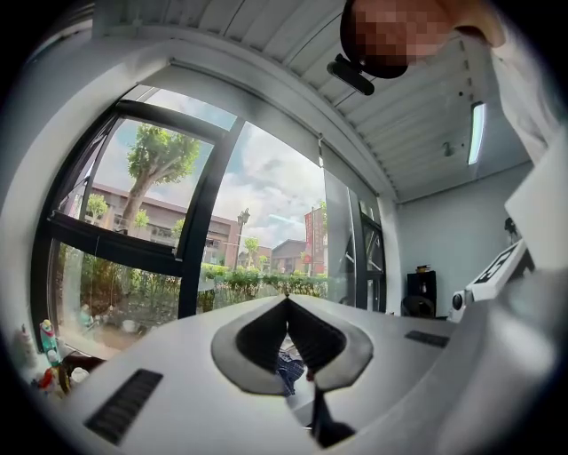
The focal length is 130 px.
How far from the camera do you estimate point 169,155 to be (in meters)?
0.581

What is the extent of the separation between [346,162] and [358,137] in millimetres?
365

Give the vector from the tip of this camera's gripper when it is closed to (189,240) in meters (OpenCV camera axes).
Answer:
(-0.426, -0.004, 0.409)

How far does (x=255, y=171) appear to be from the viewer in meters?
0.874

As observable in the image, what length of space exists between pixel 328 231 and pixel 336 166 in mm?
775

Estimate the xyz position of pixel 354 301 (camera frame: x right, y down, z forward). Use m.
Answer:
(0.844, 0.870, 1.384)

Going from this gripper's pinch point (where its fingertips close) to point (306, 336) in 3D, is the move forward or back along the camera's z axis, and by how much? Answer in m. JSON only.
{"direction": "back", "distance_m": 0.035}

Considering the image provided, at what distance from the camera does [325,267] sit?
1230 mm

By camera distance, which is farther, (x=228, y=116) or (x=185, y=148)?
(x=228, y=116)

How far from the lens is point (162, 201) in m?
0.542

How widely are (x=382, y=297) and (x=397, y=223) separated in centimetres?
138.0

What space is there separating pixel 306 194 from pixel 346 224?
763 mm

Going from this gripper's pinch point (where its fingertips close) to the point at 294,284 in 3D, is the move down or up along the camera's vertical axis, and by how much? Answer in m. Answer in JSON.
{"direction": "down", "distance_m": 0.370}

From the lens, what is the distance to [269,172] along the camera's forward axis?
94.6 centimetres

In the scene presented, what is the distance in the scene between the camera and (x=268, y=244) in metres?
0.878

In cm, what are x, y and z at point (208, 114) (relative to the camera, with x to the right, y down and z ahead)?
(-54.7, -82.9, 70.8)

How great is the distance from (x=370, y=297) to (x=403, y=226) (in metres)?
1.851

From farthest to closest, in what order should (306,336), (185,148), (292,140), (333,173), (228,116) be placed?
(333,173), (292,140), (228,116), (185,148), (306,336)

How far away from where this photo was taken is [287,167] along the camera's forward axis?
3.509 feet

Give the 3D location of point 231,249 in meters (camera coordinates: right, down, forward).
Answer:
(-0.300, 0.114, 0.724)

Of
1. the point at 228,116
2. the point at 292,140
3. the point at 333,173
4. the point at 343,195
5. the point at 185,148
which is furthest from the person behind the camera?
the point at 343,195

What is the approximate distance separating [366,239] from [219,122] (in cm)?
212.2

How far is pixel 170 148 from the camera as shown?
0.583 meters

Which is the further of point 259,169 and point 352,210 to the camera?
point 352,210

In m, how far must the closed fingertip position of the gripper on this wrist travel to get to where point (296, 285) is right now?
0.963

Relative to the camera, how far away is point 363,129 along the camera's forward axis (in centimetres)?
139.7
